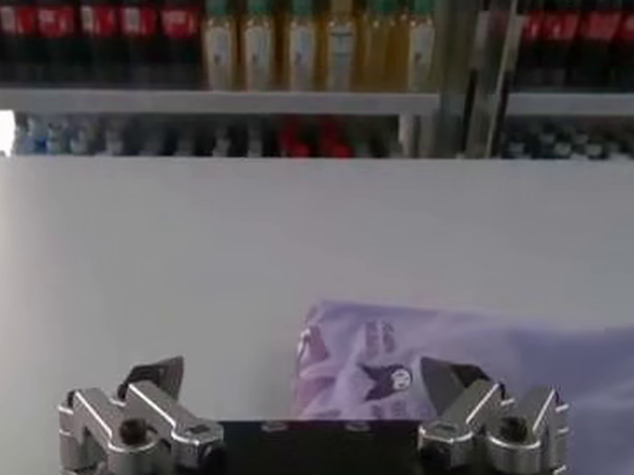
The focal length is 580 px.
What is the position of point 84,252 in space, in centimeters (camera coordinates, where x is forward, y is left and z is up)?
(38.6, 16.1, -1.0)

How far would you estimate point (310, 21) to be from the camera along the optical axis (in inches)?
39.69

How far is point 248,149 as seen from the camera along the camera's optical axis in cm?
119.4

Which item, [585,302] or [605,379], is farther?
[585,302]

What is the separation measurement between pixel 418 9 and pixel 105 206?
772 millimetres

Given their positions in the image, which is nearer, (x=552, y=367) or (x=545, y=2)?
(x=552, y=367)

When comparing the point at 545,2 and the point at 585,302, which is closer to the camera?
the point at 585,302

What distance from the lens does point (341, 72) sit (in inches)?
41.28

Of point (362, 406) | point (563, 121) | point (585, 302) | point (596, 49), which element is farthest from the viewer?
point (563, 121)

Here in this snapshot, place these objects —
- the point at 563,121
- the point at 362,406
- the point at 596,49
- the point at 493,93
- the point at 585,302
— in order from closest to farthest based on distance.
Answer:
the point at 362,406, the point at 585,302, the point at 493,93, the point at 596,49, the point at 563,121

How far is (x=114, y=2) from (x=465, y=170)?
0.720m

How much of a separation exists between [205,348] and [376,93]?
2.690 feet

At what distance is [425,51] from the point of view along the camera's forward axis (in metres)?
1.042

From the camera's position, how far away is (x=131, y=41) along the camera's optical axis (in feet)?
3.230

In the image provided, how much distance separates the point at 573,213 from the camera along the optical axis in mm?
479

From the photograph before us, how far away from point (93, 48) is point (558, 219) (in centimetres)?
84.0

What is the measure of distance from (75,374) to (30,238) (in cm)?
15.4

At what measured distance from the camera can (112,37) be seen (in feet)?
3.208

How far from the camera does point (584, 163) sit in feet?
1.873

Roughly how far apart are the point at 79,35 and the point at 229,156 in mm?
366

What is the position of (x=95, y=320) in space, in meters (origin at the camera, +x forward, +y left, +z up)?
(0.325, 0.129, -0.048)

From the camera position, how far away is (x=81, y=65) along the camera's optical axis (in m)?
1.000

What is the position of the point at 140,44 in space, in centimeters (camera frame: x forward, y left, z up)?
(98.8, 31.2, 34.0)
